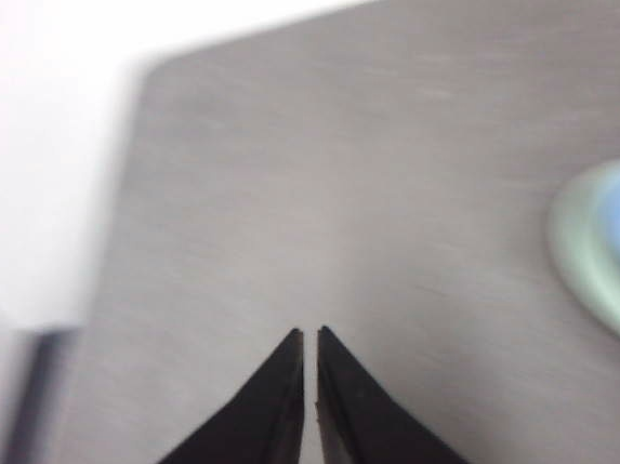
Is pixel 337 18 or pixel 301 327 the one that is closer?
pixel 301 327

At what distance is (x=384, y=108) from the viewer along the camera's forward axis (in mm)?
580

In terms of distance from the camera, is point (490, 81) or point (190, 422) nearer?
point (190, 422)

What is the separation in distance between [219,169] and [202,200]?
0.166ft

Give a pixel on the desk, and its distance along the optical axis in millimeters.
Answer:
(368, 181), 509 millimeters

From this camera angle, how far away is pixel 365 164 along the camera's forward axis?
1.727ft

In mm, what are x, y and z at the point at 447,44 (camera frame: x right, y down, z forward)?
(178, -243, 636)

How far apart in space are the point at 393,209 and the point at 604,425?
0.242 meters

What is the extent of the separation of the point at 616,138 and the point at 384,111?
23.7 cm

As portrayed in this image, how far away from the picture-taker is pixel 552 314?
37.3 cm

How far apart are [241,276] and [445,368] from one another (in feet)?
0.661

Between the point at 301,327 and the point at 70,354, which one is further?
the point at 70,354

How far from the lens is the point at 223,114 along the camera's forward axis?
650 mm

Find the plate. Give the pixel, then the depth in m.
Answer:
(584, 257), 0.397 m

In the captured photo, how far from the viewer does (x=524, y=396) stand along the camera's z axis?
0.340 m

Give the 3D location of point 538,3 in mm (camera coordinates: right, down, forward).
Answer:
(303, -303, 650)

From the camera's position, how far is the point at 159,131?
2.160ft

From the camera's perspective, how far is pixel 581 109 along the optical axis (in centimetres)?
50.6

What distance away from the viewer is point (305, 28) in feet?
2.444
